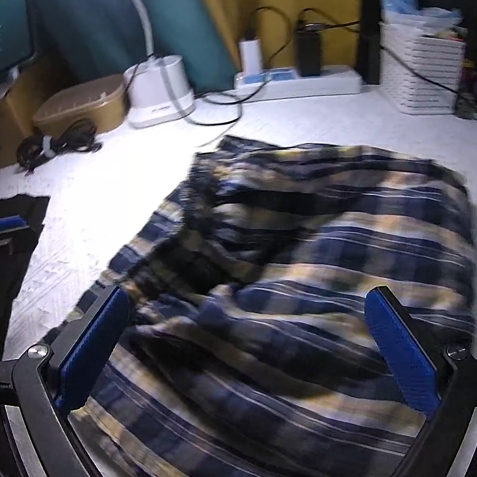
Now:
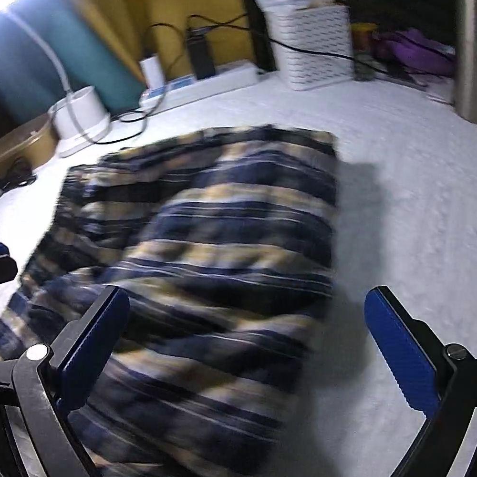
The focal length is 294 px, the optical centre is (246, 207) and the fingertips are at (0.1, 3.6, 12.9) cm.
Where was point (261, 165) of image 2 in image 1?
[428, 202]
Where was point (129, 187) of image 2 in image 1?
[284, 195]
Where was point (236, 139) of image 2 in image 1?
[401, 168]
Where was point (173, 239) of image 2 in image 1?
[348, 267]
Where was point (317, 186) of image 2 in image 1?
[464, 231]
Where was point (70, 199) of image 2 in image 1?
[200, 195]
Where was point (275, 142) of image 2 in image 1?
[436, 180]
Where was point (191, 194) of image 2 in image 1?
[358, 218]
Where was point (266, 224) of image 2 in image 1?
[440, 266]
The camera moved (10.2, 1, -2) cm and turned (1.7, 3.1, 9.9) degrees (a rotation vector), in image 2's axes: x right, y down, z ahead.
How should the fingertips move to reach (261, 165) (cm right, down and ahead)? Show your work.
In image 1: (428, 202)
Lens distortion: too large to triangulate
Depth by eye: about 19.9 cm
Right of the camera = (x - centre x) * depth / focal length = (261 - 246) * 19.9 / 294 = 1.0 cm
Down from the camera = (y - centre y) * depth / focal length = (165 - 207) * 19.9 / 294 = -2.8 cm
From the fingertips = (right, down, depth) - fingertips = (1.0, -2.8, 19.9) - (0.1, 3.6, 12.9) = (0.9, -6.4, 7.0) cm
Would the fingertips close on that exact spot? no
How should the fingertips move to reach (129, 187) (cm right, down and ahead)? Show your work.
In image 1: (284, 195)
Lens distortion: small
Without the rotation = (284, 195) rotated by (-1.7, -3.1, -9.9) degrees = (266, 199)
Disparity in x = 266 - 129 = 137 px
Pixels from centre = 266 - 246 = 20 px
Depth = (focal length * move right - pixels from centre * move ahead) / disparity = (294 * 10.2 - 20 * (-2)) / 137 = (2998.8 - (-40)) / 137 = 3038.8 / 137 = 22.2 cm
Right of the camera: about -9.4 cm
Down from the camera: about -1.6 cm
From the fingertips = (right, down, depth) - fingertips = (-9.4, -1.6, 22.2) - (0.1, 3.6, 12.9) = (-9.5, -5.2, 9.3) cm
Would the fingertips close on that exact spot? no
